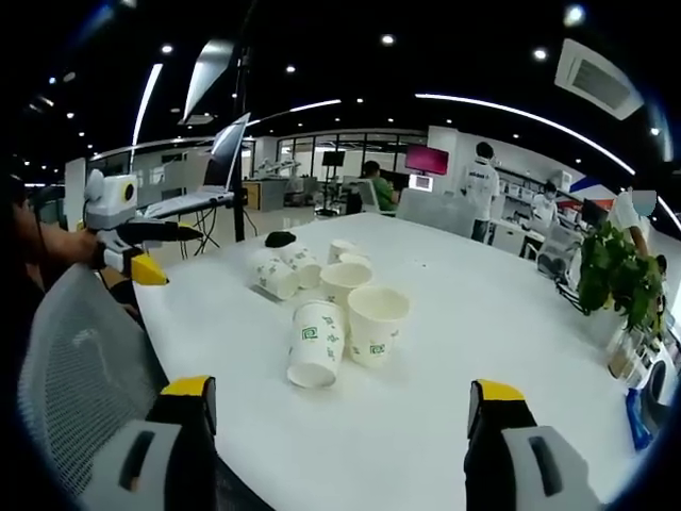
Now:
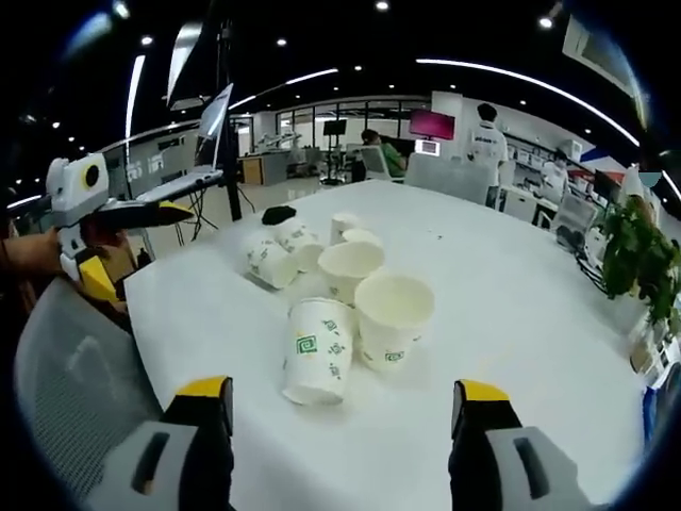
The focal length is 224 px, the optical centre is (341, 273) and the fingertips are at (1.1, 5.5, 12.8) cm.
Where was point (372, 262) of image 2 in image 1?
[363, 278]
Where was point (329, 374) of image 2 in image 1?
[326, 355]
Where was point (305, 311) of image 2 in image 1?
[308, 310]
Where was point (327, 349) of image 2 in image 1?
[325, 337]
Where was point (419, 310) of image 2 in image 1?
[397, 310]
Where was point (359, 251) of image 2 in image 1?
[352, 270]
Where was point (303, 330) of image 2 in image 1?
[307, 323]
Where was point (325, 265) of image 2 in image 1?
[325, 277]
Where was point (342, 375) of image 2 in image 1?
[336, 358]
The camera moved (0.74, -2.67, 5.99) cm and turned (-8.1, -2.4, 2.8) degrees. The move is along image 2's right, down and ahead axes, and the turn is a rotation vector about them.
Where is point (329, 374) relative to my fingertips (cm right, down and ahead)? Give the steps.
In image 1: (326, 355)
Lens distortion: small
Without the rotation = (326, 355) rotated by (8.1, 2.4, -2.8) degrees = (339, 321)
Shift in y = 321 - 374 = -53 px
Pixels from centre = 321 - 273 = 48 px
Depth = (focal length · move down - pixels from centre · move ahead) / shift = (224 · (-2.67) - 48 · 5.99) / (-53) = (-598.08 - 287.52) / (-53) = -885.6 / (-53) = 16.7 cm
Right of the camera ≈ -1.0 cm
Down from the camera ≈ 8.1 cm
From the fingertips = (right, down, depth) - fingertips = (-1.0, 8.1, 16.7) - (1.1, 5.5, 12.8) = (-2.1, 2.6, 3.9) cm
Would the fingertips close on that exact spot? no
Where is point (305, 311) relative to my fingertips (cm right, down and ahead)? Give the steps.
In image 1: (308, 310)
Lens distortion: small
Without the rotation = (308, 310) rotated by (8.1, 2.4, -2.8) degrees = (319, 279)
Shift in y = 279 - 311 = -32 px
Pixels from centre = 279 - 273 = 6 px
Depth = (focal length · move down - pixels from centre · move ahead) / shift = (224 · (-2.67) - 6 · 5.99) / (-32) = (-598.08 - 35.94) / (-32) = -634.02 / (-32) = 19.8 cm
Right of the camera = (x - centre x) · depth / focal length = (305 - 341) · 19.8 / 224 = -3.2 cm
Down from the camera = (y - centre y) · depth / focal length = (311 - 273) · 19.8 / 224 = 3.4 cm
From the fingertips = (right, down, depth) - fingertips = (-3.2, 3.4, 19.8) - (1.1, 5.5, 12.8) = (-4.3, -2.1, 7.0) cm
Would the fingertips close on that exact spot? no
